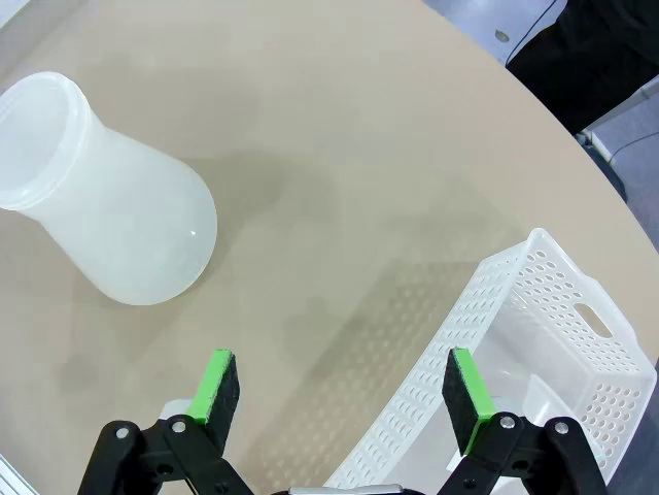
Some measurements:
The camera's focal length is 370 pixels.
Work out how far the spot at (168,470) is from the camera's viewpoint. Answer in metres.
Around 0.093 metres.
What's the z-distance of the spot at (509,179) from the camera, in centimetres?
It's roughly 30.9 centimetres from the lens.
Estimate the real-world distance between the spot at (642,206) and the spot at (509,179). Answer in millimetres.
The distance is about 2129 millimetres.
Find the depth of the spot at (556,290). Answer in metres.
It's about 0.257 metres away.
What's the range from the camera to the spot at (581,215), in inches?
12.7 inches.
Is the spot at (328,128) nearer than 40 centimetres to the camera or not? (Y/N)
Y.
